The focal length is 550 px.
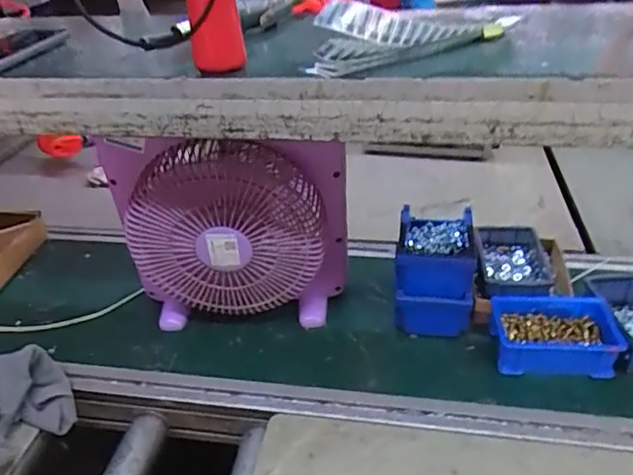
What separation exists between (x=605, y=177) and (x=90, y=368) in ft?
4.080

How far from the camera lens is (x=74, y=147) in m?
1.195

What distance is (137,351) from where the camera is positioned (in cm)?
76.9

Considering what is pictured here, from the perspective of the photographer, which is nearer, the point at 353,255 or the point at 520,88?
the point at 520,88

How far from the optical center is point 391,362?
74.1 centimetres

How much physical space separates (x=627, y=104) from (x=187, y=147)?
45.3 centimetres

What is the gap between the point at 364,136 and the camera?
52.7 centimetres

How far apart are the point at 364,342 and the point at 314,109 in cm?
37.7

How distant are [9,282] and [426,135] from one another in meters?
0.758

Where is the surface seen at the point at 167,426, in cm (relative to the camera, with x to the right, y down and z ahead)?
(-19.3, 24.7, 71.5)

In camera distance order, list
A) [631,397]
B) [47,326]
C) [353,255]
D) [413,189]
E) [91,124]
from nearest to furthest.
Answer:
1. [91,124]
2. [631,397]
3. [47,326]
4. [353,255]
5. [413,189]

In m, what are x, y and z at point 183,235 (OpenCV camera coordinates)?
(-0.167, -0.002, 0.690)

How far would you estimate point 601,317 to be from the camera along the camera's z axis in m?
0.739

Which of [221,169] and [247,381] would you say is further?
[247,381]

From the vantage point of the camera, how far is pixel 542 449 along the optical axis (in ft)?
2.055

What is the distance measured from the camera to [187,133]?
1.787 feet

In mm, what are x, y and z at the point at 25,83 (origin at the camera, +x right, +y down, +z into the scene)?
(-276, -147, 521)

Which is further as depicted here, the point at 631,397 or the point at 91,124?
the point at 631,397

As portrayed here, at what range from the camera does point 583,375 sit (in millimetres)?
708

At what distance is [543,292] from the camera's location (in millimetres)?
783

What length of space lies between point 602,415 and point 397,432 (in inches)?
9.91

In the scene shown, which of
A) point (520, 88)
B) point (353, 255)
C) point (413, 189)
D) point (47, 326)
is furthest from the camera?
point (413, 189)

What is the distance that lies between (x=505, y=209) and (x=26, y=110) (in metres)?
0.892
